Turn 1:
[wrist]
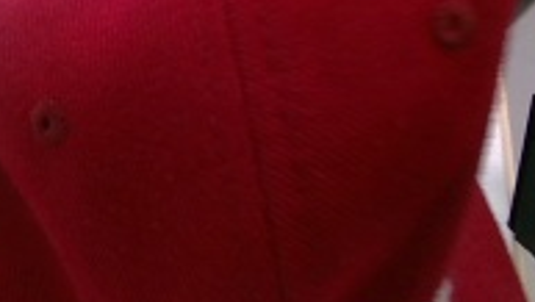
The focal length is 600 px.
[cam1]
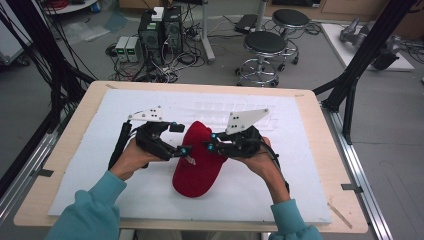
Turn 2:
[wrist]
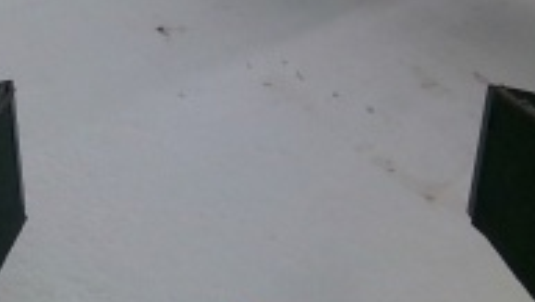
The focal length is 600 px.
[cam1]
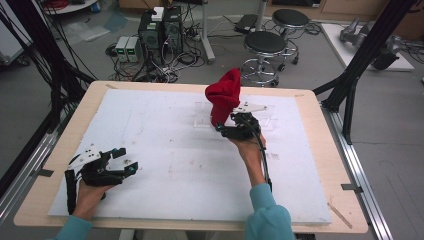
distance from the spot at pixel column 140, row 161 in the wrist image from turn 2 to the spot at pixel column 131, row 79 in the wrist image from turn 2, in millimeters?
43
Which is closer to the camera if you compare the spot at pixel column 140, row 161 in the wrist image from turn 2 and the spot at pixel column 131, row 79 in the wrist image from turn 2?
spot at pixel column 140, row 161 in the wrist image from turn 2
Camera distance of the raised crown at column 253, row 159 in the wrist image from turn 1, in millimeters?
98
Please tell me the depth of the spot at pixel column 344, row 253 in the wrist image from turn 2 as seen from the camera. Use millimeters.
180
